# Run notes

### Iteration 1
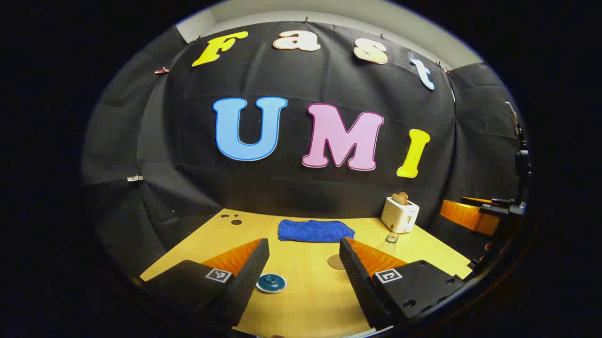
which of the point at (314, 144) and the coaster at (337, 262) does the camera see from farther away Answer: the point at (314, 144)
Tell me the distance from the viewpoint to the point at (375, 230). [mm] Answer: 648 millimeters
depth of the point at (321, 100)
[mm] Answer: 576 millimeters

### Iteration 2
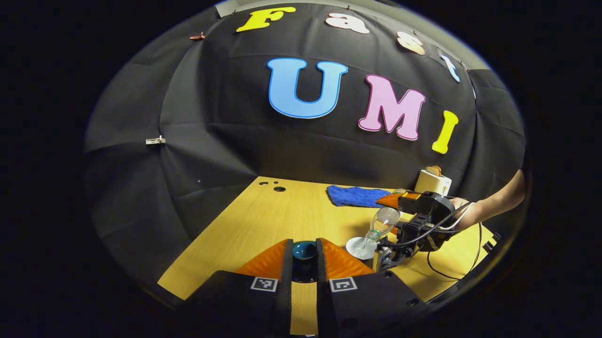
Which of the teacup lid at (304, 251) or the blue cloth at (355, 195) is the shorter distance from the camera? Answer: the teacup lid
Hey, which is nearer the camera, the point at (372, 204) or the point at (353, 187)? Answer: the point at (372, 204)
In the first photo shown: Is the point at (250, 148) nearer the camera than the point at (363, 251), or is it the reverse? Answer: the point at (363, 251)
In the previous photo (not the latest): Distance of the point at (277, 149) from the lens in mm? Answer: 635 millimeters
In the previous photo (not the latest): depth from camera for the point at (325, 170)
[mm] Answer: 673 millimeters
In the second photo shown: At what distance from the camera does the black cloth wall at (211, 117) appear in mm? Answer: 566 millimeters
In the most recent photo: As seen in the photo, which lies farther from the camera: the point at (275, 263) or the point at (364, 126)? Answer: the point at (364, 126)
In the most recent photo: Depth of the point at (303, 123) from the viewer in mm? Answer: 605 millimeters
